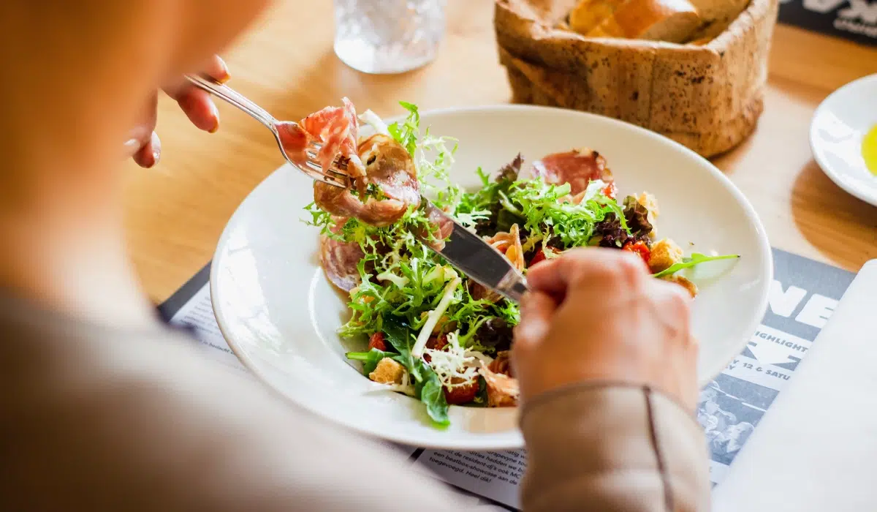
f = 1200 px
Longest side of the white plate located at 311,311 — how long?
30.3 centimetres
How wide is the knife located at 473,256, for grasping purposes?
1.9 centimetres
Please report the distance between the lens and the white plate located at 311,311.
66.2 centimetres
How far away from the viewer does the knife located at 473,256 sit?
61.2 centimetres
